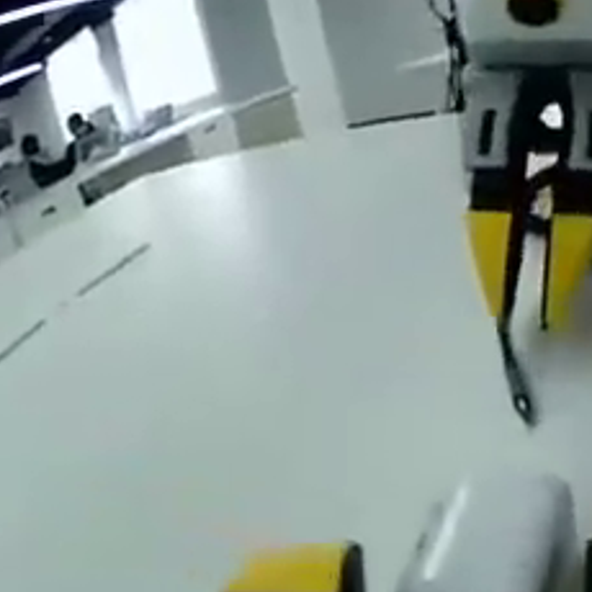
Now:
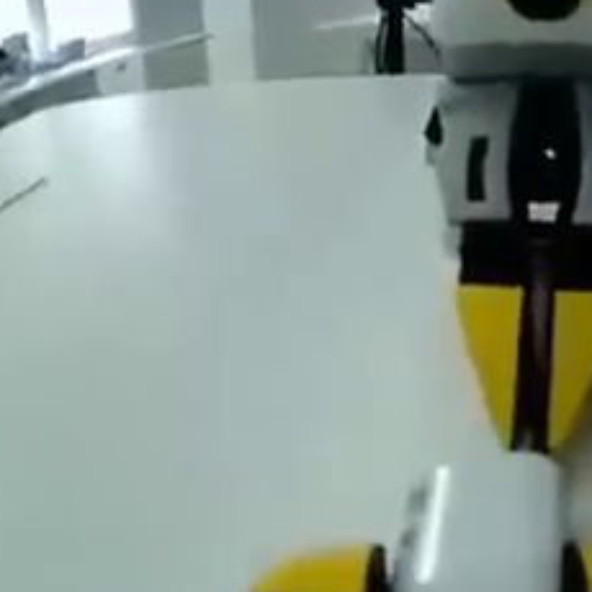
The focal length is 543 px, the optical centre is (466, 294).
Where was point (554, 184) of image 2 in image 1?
moved
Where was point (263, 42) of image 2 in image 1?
[347, 89]
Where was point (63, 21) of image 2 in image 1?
[144, 91]
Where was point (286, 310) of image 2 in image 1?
[371, 341]
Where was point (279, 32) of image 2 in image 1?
[361, 77]
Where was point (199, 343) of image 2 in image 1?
[294, 376]
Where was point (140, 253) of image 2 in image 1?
[240, 303]
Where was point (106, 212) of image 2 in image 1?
[208, 269]
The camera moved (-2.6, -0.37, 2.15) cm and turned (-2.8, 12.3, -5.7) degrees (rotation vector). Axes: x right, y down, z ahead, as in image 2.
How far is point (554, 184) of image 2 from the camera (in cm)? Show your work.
Match in image 1: it moved, so can't triangulate
Estimated depth ≈ 18.6 cm
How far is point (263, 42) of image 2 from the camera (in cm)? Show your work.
Match in image 1: (347, 89)
Lens distortion: too large to triangulate
Estimated depth ≈ 466.3 cm
